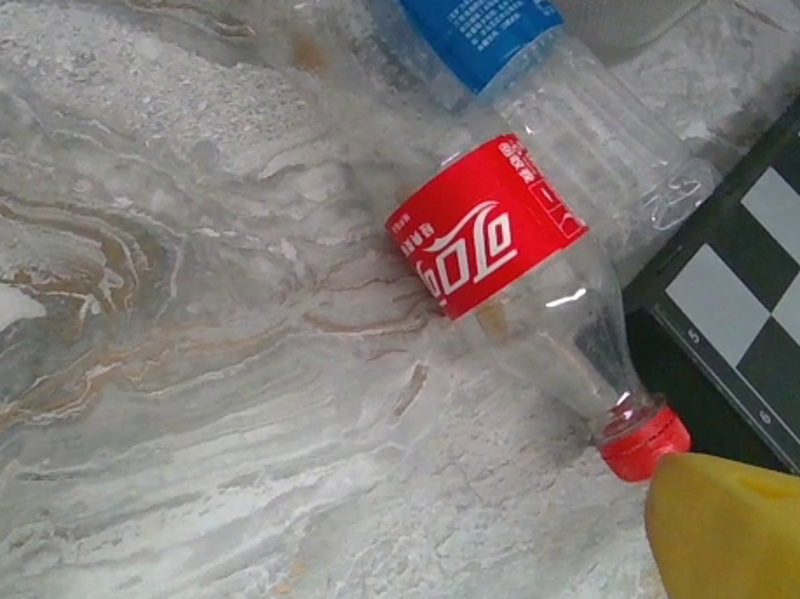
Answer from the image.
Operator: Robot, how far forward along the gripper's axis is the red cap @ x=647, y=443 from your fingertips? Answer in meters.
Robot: 0.113 m in the pointing direction.
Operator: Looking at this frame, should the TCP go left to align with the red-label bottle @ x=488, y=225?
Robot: no
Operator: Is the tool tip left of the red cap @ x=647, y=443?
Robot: yes
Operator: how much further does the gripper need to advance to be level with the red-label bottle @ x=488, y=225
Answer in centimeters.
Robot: Approximately 14.7 cm.
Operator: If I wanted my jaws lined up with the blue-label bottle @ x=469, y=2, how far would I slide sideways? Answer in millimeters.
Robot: It comes to 65 mm right.
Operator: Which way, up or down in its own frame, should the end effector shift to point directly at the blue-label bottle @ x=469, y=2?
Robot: For pointing at the blue-label bottle @ x=469, y=2, the required vertical shift in the gripper's frame is up.
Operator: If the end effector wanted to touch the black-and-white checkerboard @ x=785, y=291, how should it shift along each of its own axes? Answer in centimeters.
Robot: Shift 20.7 cm right, 7.6 cm down and 19.1 cm forward.
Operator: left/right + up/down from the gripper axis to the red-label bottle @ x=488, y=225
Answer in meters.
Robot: In the gripper's own frame, pointing the fingers straight at the red-label bottle @ x=488, y=225 calls for a shift of 0.060 m right and 0.026 m down.
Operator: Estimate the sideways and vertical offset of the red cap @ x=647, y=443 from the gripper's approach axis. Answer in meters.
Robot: The sideways and vertical offset from the gripper's axis to the red cap @ x=647, y=443 is 0.115 m right and 0.092 m down.
